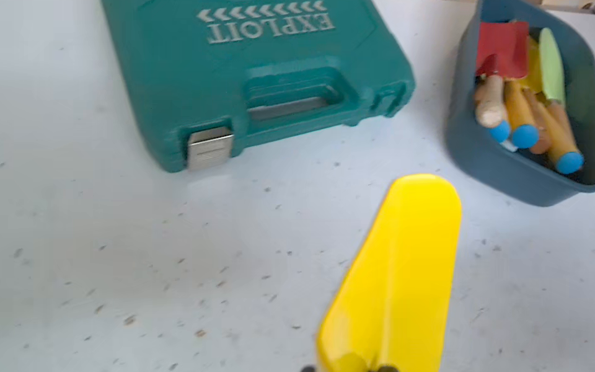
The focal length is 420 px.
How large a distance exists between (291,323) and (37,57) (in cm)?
28.7

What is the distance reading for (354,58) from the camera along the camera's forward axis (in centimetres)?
37.0

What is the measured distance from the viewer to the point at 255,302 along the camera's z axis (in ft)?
1.036

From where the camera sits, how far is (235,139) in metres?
0.326

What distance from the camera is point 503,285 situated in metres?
0.368

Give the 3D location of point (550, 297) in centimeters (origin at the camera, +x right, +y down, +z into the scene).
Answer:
(24.0, 9.8, 37.3)

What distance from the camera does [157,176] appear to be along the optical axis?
13.41 inches

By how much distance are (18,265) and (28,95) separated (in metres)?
0.128

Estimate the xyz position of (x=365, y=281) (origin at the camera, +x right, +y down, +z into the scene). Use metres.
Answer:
(0.016, 0.020, 0.093)

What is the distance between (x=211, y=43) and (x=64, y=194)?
0.491ft

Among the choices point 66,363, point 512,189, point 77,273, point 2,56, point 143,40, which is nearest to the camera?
point 66,363

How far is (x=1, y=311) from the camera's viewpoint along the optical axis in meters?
0.282

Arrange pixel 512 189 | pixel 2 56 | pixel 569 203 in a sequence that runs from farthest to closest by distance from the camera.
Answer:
1. pixel 569 203
2. pixel 512 189
3. pixel 2 56

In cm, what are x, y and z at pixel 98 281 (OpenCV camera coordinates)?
(-13.0, 5.8, 30.1)

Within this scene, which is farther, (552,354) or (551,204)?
(551,204)

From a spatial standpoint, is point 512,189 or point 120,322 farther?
point 512,189

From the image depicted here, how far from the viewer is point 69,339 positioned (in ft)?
0.930

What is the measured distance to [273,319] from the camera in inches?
12.34

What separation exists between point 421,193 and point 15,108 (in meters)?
0.344

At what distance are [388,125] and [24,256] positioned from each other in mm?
312

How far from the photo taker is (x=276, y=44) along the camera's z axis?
1.164 feet

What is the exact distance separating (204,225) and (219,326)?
71 mm

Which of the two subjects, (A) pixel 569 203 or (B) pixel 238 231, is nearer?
(B) pixel 238 231
